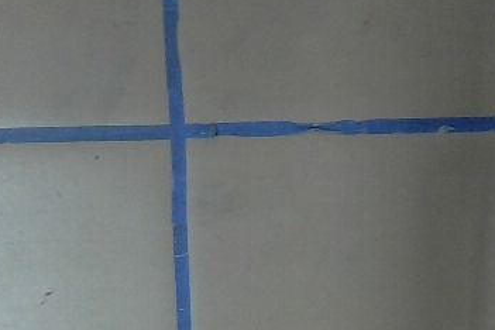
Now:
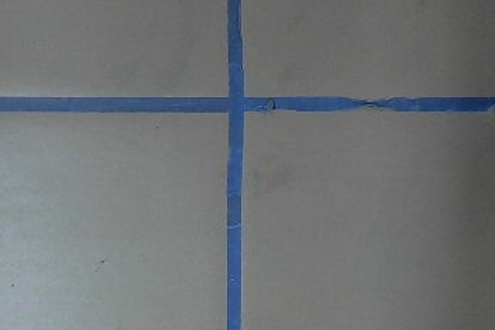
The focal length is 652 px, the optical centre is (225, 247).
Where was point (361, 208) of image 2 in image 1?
[311, 233]
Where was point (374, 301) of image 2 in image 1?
[327, 327]
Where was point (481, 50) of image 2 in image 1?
[430, 69]
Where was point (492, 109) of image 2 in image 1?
[442, 130]
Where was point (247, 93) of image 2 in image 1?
[188, 120]
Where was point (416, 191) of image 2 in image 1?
[367, 215]
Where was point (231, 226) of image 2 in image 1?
[178, 255]
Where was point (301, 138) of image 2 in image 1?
[246, 165]
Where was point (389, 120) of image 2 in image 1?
[337, 144]
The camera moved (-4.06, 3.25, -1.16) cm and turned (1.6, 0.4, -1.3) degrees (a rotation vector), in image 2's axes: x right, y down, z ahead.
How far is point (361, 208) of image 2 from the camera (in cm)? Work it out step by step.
Match in image 1: (311, 233)
Lens distortion: small
Corrected for the turn = (311, 233) rotated by (-1.6, -0.4, 1.3) degrees = (306, 253)
Disparity in x = 306 - 361 = -55 px
Pixels from centre = 306 - 225 = 81 px
Depth = (focal length × move right - pixels from centre × move ahead) / disparity = (652 × (-4.06) - 81 × (-1.16)) / (-55) = (-2647.12 - (-93.96)) / (-55) = -2553.16 / (-55) = 46.4 cm
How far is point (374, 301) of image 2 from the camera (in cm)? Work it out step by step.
Match in image 1: (327, 327)
Lens distortion: small
Corrected for the turn = (327, 327) rotated by (-1.6, -0.4, 1.3) degrees = (321, 348)
Disparity in x = 321 - 374 = -53 px
Pixels from centre = 321 - 225 = 96 px
Depth = (focal length × move right - pixels from centre × move ahead) / disparity = (652 × (-4.06) - 96 × (-1.16)) / (-53) = (-2647.12 - (-111.36)) / (-53) = -2535.76 / (-53) = 47.8 cm
